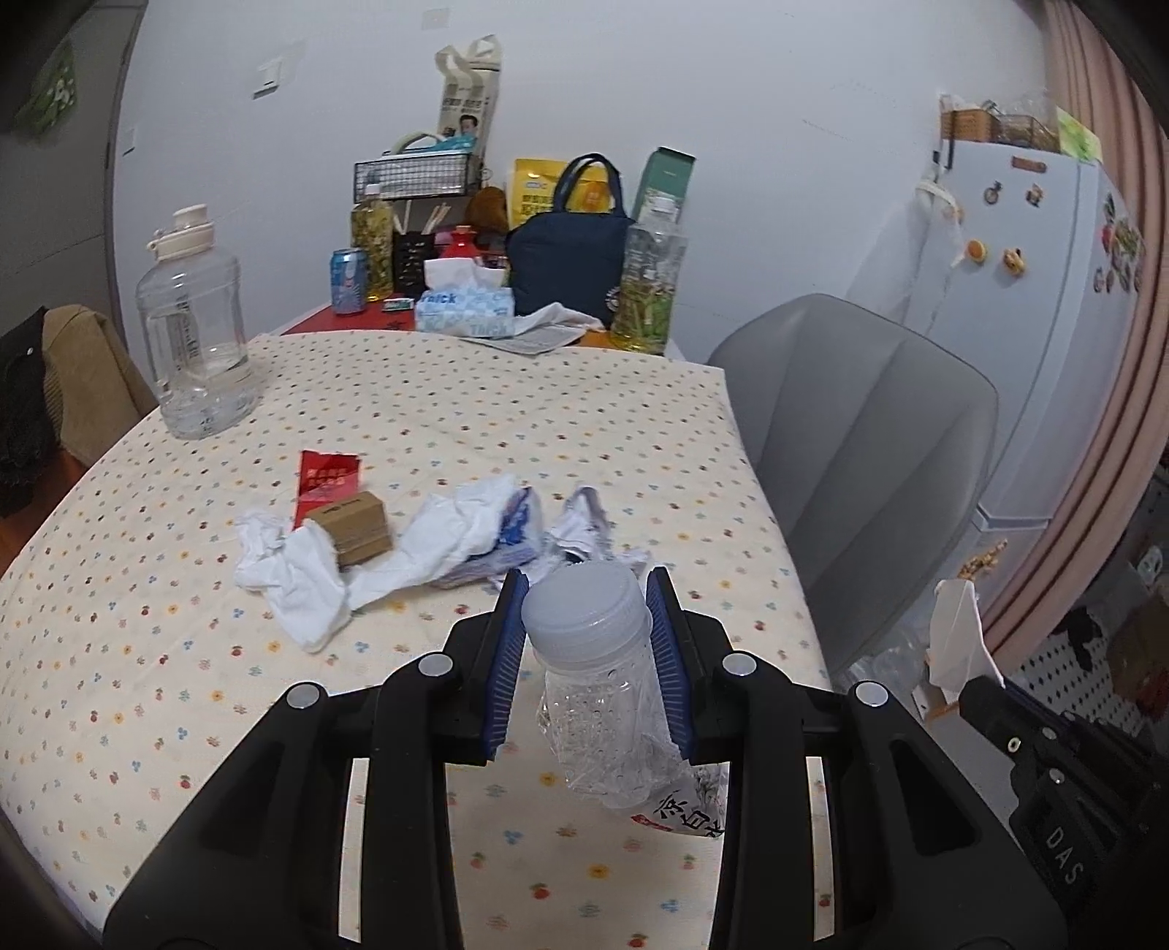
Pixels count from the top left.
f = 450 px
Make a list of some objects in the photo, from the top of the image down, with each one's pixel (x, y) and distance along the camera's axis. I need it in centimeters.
black wire basket: [420, 174], 72.0 cm
dark blue bag: [573, 260], 64.7 cm
blue can: [349, 266], 62.2 cm
tissue pack: [465, 311], 57.2 cm
gray chair: [868, 443], 54.0 cm
red packet: [325, 479], 28.0 cm
small brown cardboard box: [356, 525], 24.2 cm
white cloth: [296, 571], 20.6 cm

